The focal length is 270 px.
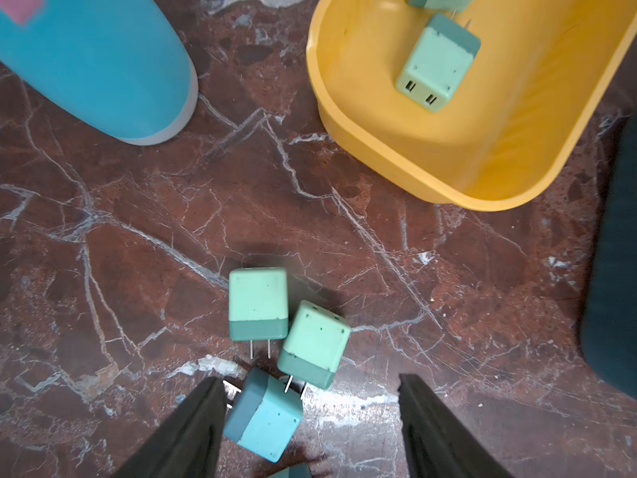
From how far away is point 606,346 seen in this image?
204 mm

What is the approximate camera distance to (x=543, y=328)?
230 millimetres

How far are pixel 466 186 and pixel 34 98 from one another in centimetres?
33.6

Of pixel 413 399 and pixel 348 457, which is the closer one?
pixel 413 399

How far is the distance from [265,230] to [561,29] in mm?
274

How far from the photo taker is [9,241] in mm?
195

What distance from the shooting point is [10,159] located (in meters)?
0.194

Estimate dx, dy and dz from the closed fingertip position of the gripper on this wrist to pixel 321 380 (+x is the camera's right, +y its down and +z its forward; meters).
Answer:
(0.005, 0.043, 0.093)

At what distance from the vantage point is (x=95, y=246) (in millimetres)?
200

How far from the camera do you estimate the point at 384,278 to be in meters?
0.218

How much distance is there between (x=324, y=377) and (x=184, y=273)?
128 mm

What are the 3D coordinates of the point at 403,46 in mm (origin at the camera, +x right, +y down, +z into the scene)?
(66, -142, 212)

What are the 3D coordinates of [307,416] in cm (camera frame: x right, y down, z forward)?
(-0.9, 13.3, 21.5)

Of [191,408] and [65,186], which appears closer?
[191,408]

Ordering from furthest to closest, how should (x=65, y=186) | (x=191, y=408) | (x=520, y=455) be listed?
(x=520, y=455), (x=65, y=186), (x=191, y=408)

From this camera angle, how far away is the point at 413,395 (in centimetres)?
8.3

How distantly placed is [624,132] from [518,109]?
0.092m

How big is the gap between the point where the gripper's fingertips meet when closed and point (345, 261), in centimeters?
12.7

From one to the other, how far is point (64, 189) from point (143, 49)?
0.424ft

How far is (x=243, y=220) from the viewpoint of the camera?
20.9 centimetres

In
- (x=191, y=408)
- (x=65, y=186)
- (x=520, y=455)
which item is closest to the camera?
(x=191, y=408)

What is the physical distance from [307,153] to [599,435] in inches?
13.06

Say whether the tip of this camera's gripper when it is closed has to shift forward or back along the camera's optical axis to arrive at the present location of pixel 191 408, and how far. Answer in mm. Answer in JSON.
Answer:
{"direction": "back", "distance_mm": 20}

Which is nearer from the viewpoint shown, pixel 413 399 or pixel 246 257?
pixel 413 399

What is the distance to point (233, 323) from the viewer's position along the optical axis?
0.183 metres

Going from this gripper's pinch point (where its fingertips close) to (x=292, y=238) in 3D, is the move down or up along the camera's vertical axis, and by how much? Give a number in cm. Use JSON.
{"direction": "up", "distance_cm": 5.1}

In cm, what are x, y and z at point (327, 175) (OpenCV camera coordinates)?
(0.7, -4.7, 21.3)
